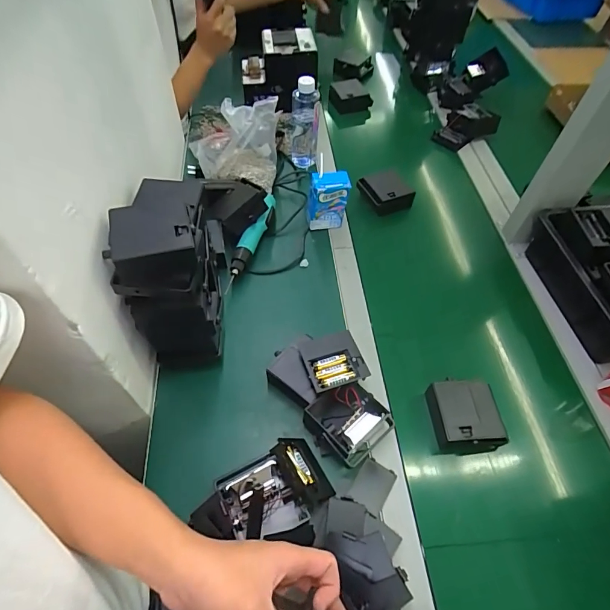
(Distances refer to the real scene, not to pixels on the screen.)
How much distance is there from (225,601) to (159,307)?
0.315 metres

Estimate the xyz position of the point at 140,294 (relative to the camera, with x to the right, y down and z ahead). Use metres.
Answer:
(-0.189, -0.012, 0.459)

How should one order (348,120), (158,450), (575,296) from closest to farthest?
(158,450) → (575,296) → (348,120)

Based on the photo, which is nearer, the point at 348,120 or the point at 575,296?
the point at 575,296

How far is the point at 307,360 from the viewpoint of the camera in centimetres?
56.3

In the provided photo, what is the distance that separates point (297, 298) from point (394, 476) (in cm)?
32.9

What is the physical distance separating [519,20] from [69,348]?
1893 mm

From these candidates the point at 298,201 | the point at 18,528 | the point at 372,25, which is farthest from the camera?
the point at 372,25

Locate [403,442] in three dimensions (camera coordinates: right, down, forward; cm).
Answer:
(30.2, 42.0, 122.4)

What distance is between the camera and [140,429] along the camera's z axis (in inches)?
24.05

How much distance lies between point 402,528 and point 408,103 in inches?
48.54

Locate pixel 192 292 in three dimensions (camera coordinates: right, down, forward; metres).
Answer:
(-0.130, -0.014, 0.460)

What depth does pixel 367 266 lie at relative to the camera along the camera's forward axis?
42.23 inches

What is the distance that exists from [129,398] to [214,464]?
0.145m

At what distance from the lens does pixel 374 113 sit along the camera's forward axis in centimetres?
135.9

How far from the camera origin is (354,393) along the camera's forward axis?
57.1 cm

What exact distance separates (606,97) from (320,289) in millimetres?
499

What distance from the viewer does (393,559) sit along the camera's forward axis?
46.8 centimetres

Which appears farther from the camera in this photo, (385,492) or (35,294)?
(385,492)

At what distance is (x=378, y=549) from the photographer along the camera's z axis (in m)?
0.455

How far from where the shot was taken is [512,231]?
766mm

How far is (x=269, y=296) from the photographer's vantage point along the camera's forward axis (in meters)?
0.707

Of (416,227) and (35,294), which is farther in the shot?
(416,227)
